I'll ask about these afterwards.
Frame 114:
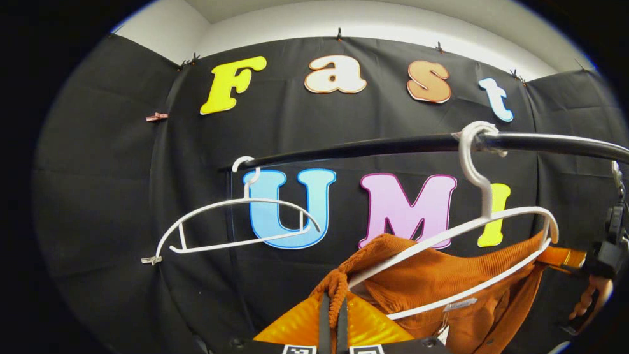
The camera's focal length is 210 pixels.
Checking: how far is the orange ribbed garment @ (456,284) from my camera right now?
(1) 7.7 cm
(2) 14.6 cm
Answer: 2
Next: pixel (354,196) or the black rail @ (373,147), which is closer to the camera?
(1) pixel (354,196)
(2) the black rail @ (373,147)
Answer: 2
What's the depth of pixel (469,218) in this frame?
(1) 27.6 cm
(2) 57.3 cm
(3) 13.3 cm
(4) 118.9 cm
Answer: 2
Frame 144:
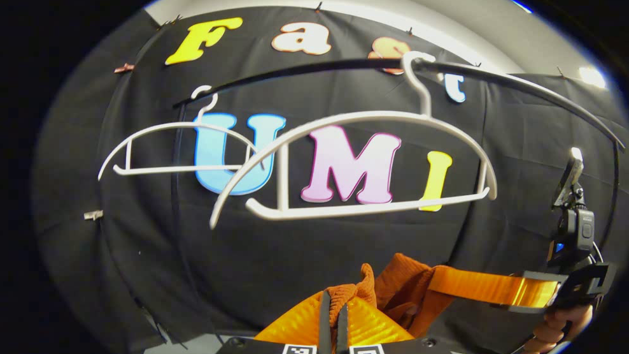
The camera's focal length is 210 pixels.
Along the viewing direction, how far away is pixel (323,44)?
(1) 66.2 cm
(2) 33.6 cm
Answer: 1
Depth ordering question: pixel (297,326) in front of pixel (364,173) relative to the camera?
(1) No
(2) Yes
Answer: 2
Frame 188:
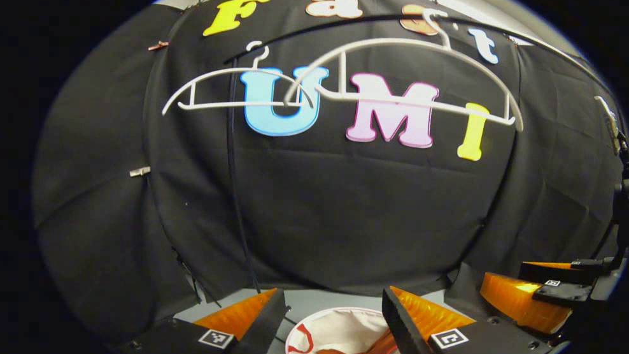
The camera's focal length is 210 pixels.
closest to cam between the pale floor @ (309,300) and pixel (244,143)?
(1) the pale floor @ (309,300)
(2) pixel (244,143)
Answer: 2
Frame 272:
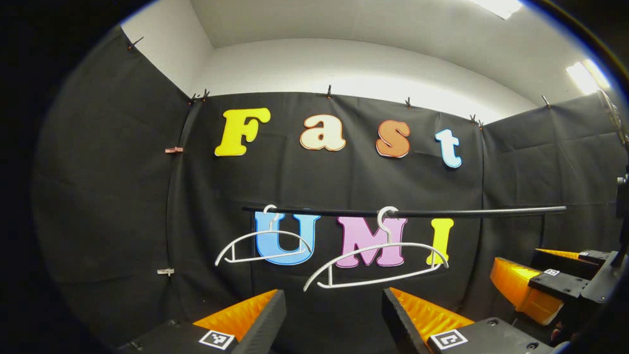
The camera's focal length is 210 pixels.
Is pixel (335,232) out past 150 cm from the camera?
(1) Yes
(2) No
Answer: 2
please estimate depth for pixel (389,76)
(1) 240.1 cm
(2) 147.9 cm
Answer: 2
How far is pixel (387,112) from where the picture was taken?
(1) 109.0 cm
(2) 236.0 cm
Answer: 1
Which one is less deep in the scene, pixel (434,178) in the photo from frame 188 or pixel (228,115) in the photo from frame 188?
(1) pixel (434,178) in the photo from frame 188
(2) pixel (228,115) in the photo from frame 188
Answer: 2
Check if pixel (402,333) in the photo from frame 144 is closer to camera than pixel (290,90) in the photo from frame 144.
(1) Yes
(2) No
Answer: 1
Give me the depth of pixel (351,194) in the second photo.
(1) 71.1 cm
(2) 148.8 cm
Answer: 1
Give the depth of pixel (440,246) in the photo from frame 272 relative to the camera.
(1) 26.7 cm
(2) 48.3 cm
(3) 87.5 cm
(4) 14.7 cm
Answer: 3
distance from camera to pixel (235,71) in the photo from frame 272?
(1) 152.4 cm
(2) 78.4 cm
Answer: 1
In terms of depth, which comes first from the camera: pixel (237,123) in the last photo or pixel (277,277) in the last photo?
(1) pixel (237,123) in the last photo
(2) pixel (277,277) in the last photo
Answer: 2
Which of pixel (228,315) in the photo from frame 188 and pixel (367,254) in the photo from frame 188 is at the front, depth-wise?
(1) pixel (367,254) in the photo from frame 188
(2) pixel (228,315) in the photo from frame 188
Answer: 2
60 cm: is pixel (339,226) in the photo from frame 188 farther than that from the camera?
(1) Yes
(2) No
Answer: 1
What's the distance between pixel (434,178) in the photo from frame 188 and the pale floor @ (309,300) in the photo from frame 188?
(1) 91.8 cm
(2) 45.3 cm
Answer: 1
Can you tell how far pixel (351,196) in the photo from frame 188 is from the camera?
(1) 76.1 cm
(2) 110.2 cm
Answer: 1
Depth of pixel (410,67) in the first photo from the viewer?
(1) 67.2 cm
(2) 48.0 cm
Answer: 1
